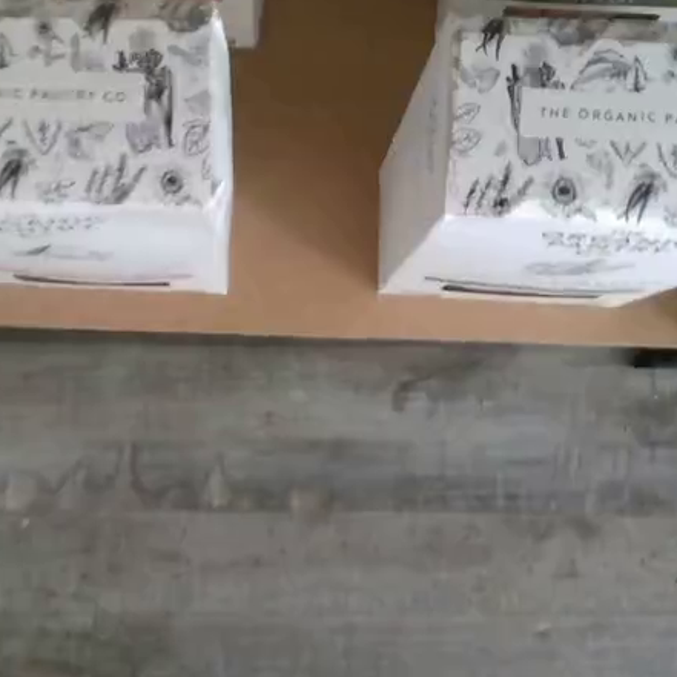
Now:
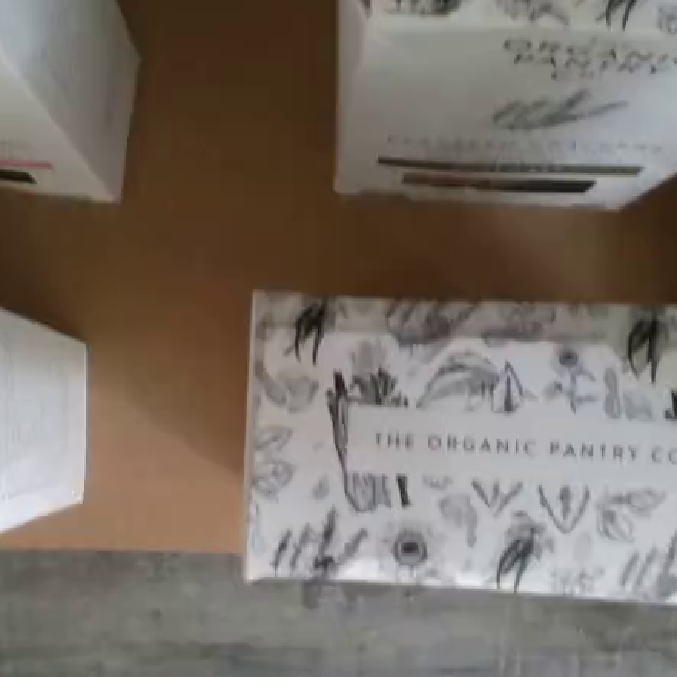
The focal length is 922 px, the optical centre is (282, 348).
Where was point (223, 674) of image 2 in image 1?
[325, 464]
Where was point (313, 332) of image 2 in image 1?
[496, 36]
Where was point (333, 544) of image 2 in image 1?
[508, 188]
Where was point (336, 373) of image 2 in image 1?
[513, 65]
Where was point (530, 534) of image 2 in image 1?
[650, 180]
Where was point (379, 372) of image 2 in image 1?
[544, 64]
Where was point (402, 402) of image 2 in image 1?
[560, 86]
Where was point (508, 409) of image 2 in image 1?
[637, 89]
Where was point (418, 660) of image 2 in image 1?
[490, 454]
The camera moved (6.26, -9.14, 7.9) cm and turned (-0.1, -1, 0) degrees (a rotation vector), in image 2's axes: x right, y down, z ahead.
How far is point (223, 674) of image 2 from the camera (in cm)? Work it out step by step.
Same point in image 1: (325, 464)
Lens distortion: small
With the camera's turn undone = (325, 464) rotated by (0.1, 1, 0) degrees = (341, 462)
Disparity in y = 462 - 674 = -212 px
Pixels from centre = 462 - 348 = 114 px
Depth = (focal length · move down - pixels from centre · move ahead) / disparity = (922 · (-9.14) - 114 · 7.9) / (-212) = (-8427.08 - 900.6) / (-212) = -9327.68 / (-212) = 44.0 cm
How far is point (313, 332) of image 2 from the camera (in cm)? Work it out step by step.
Same point in image 1: (496, 36)
Lens distortion: small
With the camera's turn undone = (496, 36) rotated by (0.1, 1, 0) degrees = (513, 33)
Disparity in y = 33 - 332 = -299 px
Pixels from centre = 33 - 348 = -315 px
Depth = (focal length · move down - pixels from centre · move ahead) / disparity = (922 · (-9.14) - (-315) · 7.9) / (-299) = (-8427.08 - (-2488.5)) / (-299) = -5938.58 / (-299) = 19.9 cm
